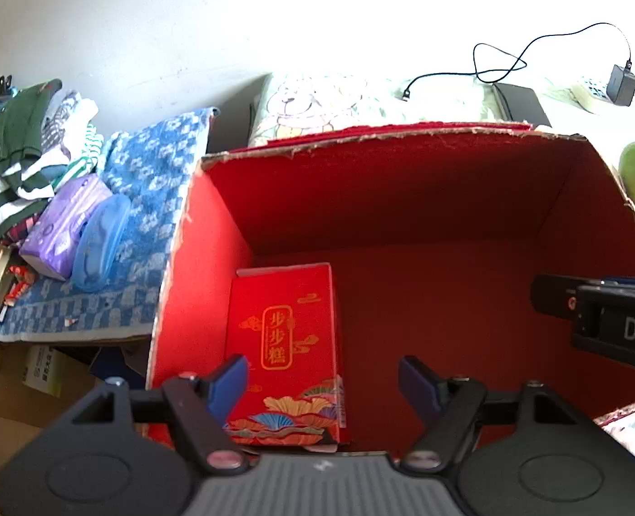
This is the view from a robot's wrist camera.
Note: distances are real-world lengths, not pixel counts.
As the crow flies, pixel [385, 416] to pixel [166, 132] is 55.4 cm.
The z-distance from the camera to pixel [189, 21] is 46.7 cm.
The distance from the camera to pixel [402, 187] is 24.8 cm.
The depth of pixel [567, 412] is 6.4 cm.
